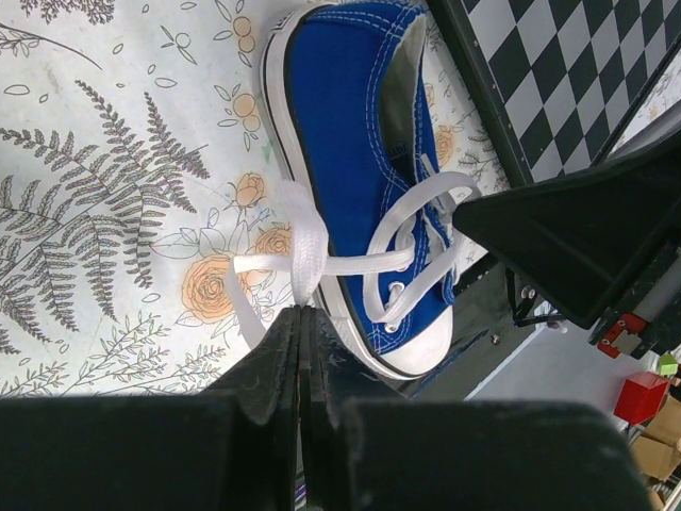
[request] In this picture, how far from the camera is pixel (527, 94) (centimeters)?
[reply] 34.5 cm
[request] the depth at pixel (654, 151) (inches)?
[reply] 6.4 in
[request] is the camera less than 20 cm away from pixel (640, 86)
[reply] no
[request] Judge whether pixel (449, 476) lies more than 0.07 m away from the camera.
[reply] no
